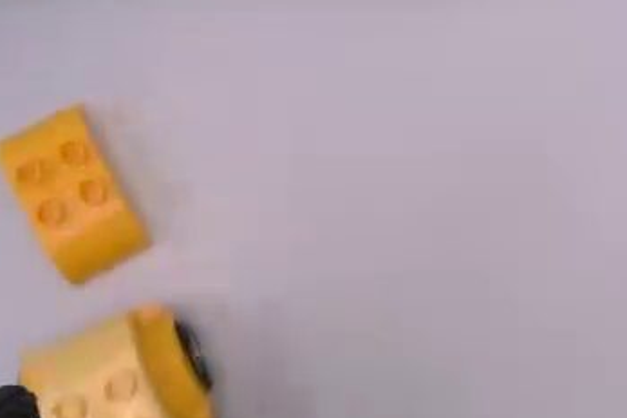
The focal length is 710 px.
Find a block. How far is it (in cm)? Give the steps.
Pixel: (82, 218)
Endpoints: (35, 128), (109, 266)
Size in the image = √((109 - 35)² + (266 - 128)²) = 157 px
Real size ≈ 5.5 cm
Distance = focal length · real size / size in the image = 710 · 5.5 / 157 = 24.9 cm
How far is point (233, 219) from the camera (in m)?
0.268
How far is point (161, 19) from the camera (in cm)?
28.5
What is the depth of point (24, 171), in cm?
24.1
